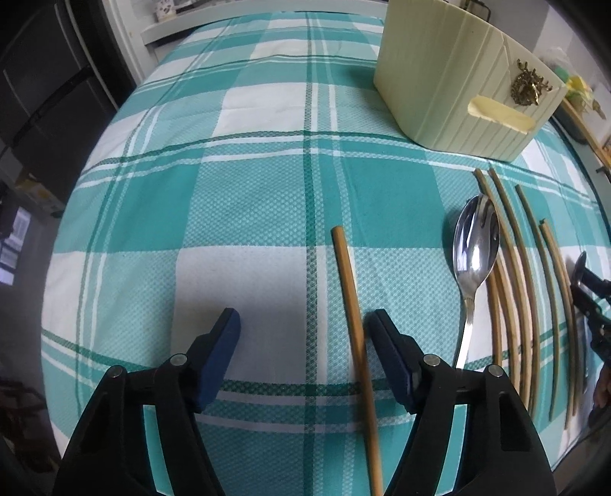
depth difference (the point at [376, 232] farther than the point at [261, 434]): 4.0 centimeters
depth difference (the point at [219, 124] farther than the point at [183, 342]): 5.9 centimeters
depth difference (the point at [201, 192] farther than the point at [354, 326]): 3.1 centimeters
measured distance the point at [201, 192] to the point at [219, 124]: 7.3 centimeters
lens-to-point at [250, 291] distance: 12.2 centimeters
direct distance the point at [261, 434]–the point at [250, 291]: 7.9 centimeters
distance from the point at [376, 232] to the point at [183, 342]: 12.8 centimeters
